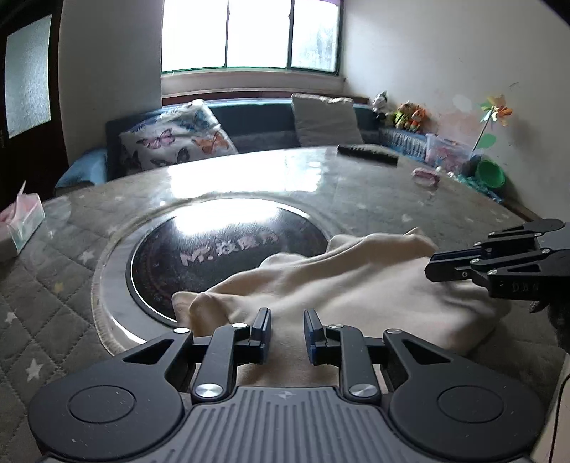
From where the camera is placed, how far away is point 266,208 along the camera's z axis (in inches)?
14.49

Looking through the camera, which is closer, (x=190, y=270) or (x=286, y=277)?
(x=286, y=277)

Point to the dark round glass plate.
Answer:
(214, 249)

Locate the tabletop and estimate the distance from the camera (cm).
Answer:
(374,189), 45.2 cm

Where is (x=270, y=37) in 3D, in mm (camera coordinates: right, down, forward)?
(-155, -2271, 2120)

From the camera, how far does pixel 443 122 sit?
174.2cm

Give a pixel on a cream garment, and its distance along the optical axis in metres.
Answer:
(342, 285), 0.216 metres

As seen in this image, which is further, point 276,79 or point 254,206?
point 276,79

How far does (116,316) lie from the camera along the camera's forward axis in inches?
7.58

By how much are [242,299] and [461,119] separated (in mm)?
2282

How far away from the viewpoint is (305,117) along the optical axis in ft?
6.114

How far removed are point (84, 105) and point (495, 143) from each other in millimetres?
2953

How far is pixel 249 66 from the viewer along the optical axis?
7.375 feet

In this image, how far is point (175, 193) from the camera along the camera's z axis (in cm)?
40.1

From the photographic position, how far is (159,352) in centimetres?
8.2

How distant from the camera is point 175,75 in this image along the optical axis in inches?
74.21

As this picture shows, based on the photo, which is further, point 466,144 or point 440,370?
point 466,144

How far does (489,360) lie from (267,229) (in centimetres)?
28.2

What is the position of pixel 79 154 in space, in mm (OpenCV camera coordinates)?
(-1490, -697, 1383)

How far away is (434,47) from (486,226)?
7.270 ft
